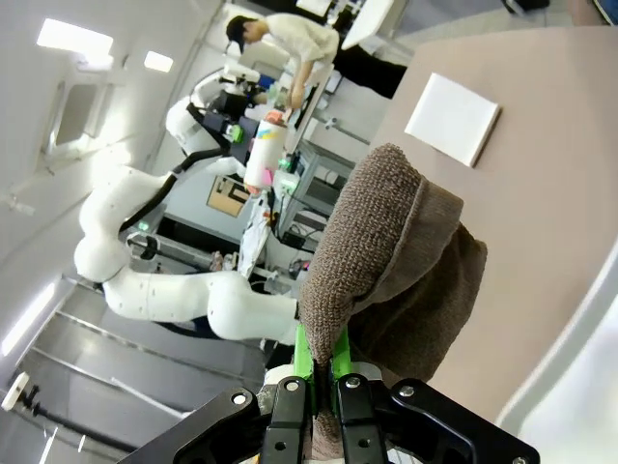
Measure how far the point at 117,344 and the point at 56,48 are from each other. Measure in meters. 2.73 metres.
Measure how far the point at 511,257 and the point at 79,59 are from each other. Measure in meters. 2.80 metres.
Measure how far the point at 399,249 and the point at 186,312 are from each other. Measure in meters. 0.71 metres.
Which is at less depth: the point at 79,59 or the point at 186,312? The point at 186,312.
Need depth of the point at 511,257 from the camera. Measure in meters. 0.36 metres.
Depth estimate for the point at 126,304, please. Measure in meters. 0.71 metres.
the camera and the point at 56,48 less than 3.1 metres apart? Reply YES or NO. YES.
